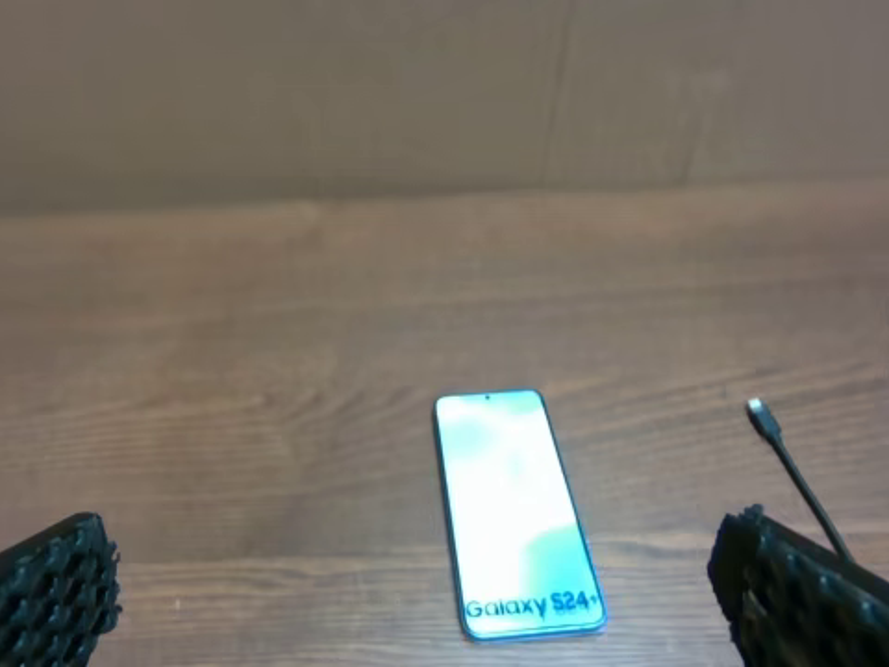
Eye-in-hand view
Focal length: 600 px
Current distance from fingertips to the phone at column 525, row 575, in cm? Leave out the unit.
Answer:
25.6
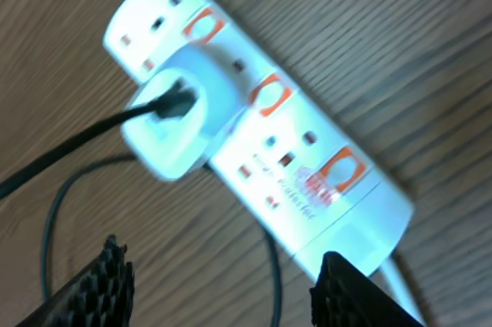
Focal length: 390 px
Current distance from fingertips to the white adapter at column 175, row 144, in cm? Leave out the unit.
Answer:
11.2
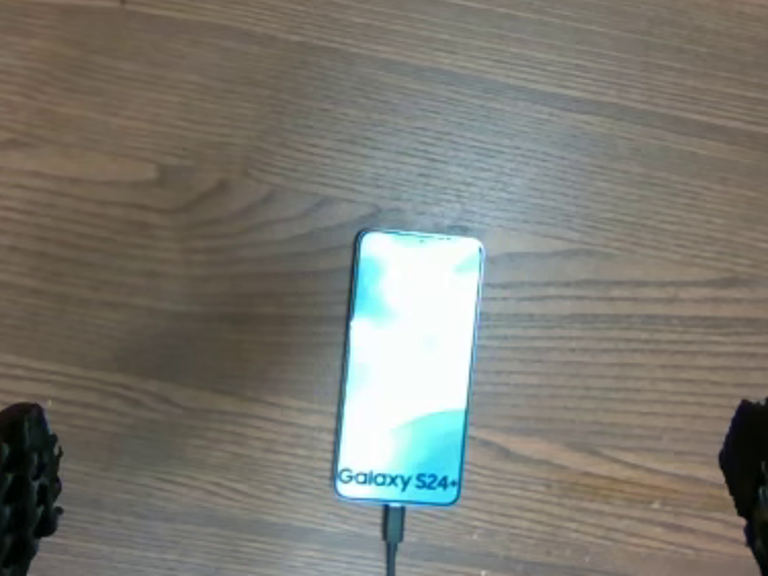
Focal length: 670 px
Current distance from fingertips to the phone at column 416, row 277, in cm? Leave out the unit.
Answer:
29.8
